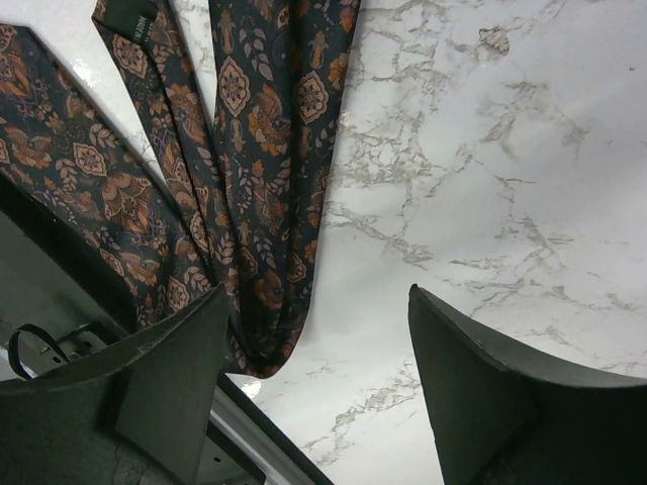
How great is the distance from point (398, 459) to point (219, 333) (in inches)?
8.64

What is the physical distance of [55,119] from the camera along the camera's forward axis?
0.190 m

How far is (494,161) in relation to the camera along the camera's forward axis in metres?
0.166

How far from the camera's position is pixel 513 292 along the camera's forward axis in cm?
19.9

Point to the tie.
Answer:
(265, 152)

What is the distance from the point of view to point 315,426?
0.950 feet

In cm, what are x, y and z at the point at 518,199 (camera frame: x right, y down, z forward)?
(8.7, -1.9, 17.3)

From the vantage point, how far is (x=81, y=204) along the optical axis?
0.707 feet

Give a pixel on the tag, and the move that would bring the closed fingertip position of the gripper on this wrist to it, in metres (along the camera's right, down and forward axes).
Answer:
[140,30], offset (-0.073, -0.108, 0.012)

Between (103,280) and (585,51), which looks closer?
(585,51)

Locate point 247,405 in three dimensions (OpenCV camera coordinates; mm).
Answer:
(-55, 121, 292)

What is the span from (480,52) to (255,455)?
32.5cm

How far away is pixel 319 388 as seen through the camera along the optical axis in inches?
10.47

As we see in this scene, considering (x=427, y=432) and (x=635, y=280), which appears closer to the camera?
(x=635, y=280)

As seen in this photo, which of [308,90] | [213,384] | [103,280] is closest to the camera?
[213,384]

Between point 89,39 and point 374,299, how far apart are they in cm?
18.3

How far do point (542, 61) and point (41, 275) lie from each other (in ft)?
0.986

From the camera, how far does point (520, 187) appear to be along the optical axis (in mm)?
170

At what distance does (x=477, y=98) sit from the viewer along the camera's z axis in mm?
155
